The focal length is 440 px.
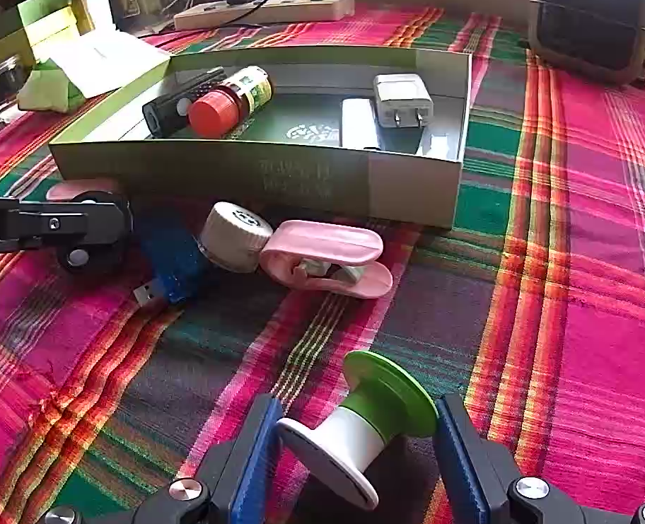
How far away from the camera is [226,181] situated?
0.208 meters

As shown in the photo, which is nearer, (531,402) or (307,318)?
(531,402)

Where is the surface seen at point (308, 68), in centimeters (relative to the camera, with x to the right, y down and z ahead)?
(-1.2, -14.3, 30.1)

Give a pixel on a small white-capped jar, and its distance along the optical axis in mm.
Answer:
[236,236], 163 mm

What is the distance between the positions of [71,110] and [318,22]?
0.305 meters

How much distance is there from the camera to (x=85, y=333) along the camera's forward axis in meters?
0.167

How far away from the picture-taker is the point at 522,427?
0.120m

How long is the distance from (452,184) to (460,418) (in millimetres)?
104

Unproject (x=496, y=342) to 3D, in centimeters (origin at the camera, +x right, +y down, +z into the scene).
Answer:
(6.2, 2.8, 14.4)

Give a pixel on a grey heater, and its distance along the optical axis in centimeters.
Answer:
(593, 10), 28.5 centimeters

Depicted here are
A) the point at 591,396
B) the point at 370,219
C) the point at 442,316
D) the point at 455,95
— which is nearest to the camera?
the point at 591,396

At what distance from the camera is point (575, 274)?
0.531 ft

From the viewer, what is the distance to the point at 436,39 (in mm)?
398

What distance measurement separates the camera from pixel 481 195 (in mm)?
204

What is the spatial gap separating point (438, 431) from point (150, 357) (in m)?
0.110

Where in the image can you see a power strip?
[264, 10]

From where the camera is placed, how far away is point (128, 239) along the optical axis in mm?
193

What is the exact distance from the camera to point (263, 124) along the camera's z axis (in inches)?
10.79

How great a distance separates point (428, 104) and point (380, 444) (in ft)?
0.669

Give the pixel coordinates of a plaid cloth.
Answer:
(639, 317)

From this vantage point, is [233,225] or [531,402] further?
[233,225]
